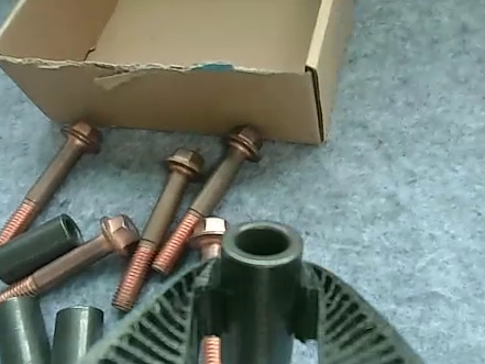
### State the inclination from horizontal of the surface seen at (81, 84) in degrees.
86°

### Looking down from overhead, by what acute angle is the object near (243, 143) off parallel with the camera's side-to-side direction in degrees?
51°

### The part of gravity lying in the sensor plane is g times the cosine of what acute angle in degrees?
56°

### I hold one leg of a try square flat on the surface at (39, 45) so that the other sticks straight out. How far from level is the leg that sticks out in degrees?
0°

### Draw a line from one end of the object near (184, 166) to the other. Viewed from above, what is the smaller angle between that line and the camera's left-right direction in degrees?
68°

